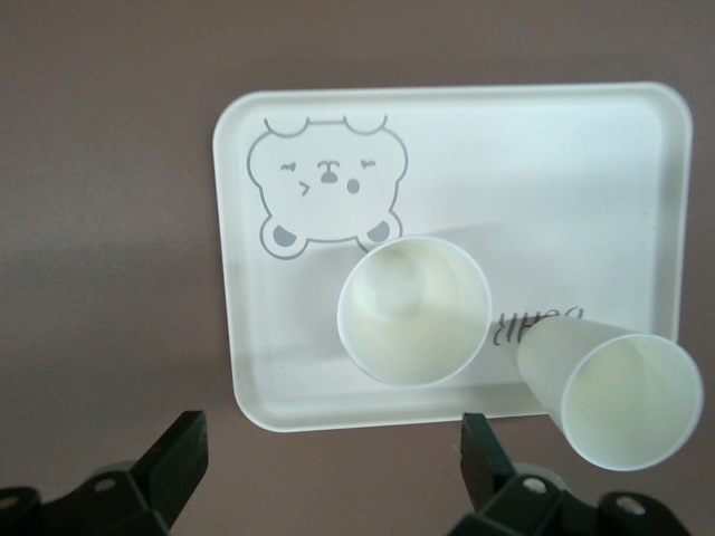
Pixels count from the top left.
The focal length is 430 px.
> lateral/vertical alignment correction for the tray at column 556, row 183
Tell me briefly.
About 142 millimeters to the right and 111 millimeters up.
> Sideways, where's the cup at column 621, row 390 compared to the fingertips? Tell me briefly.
Around 171 millimeters to the right.
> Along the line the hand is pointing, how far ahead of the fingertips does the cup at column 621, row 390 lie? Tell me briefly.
Approx. 99 millimeters.
